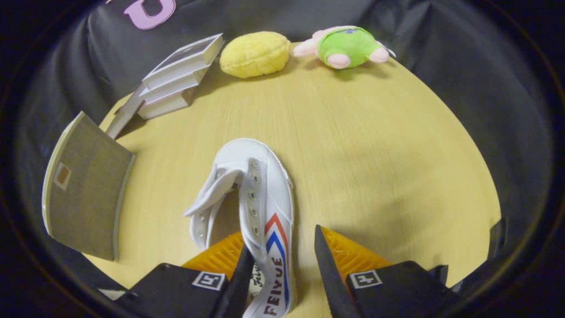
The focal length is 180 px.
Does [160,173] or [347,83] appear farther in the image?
[347,83]

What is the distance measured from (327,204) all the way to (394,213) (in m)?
0.080

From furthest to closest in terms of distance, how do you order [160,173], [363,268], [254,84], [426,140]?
[254,84]
[160,173]
[426,140]
[363,268]

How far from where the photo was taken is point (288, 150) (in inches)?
9.66

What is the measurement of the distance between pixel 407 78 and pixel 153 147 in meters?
0.591

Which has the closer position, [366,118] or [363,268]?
[363,268]

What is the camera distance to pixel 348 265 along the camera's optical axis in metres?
0.084

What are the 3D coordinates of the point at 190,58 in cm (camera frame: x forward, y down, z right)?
(28.3, -23.8, -19.1)

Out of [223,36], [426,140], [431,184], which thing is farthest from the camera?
[223,36]

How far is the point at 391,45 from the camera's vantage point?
0.529 m

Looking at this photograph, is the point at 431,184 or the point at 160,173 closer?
the point at 431,184

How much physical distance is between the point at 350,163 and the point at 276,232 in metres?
0.132

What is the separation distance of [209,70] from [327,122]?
437 mm

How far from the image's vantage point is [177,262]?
0.564 ft

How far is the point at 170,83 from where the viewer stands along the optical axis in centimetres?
31.5

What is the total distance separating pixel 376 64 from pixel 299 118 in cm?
30.5

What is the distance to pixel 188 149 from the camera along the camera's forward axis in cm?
28.4

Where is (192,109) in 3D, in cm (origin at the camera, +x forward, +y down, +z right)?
(35.7, -12.8, -20.2)

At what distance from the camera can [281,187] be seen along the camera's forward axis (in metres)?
0.181

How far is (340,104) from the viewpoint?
0.938 feet

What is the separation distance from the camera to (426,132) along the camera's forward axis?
0.220 meters

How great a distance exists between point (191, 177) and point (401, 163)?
0.298m

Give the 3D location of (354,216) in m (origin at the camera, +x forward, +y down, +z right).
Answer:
(0.177, 0.072, 0.078)
